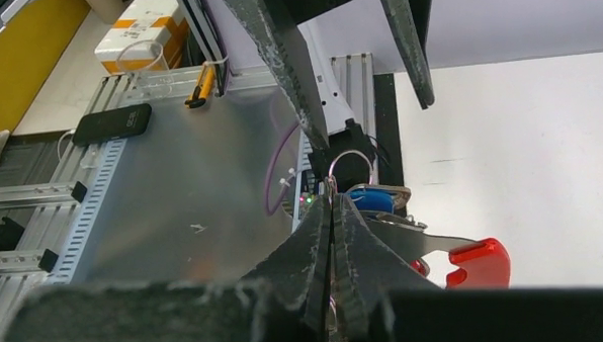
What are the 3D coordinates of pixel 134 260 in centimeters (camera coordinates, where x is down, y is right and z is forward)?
(13.3, -24.9, 68.3)

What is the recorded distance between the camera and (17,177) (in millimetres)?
2056

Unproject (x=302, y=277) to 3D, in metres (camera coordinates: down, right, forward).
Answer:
(0.019, 0.000, 0.080)

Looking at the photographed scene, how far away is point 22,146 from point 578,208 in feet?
7.725

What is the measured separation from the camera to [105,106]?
91.9cm

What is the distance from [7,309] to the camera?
0.686 metres

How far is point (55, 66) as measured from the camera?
251.6 centimetres

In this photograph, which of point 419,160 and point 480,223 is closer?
point 480,223

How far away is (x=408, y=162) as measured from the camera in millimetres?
667

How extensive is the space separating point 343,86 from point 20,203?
1.973 feet

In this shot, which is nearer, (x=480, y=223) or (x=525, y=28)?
(x=480, y=223)

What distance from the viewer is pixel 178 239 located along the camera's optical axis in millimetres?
686

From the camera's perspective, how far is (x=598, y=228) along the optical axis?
539 mm

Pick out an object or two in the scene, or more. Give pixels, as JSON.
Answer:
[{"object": "red clip", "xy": [481, 260]}]

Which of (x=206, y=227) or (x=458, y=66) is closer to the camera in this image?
(x=206, y=227)

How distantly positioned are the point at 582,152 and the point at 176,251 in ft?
2.028

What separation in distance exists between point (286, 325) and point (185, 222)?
2.243 ft

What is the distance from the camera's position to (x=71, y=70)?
8.092 feet
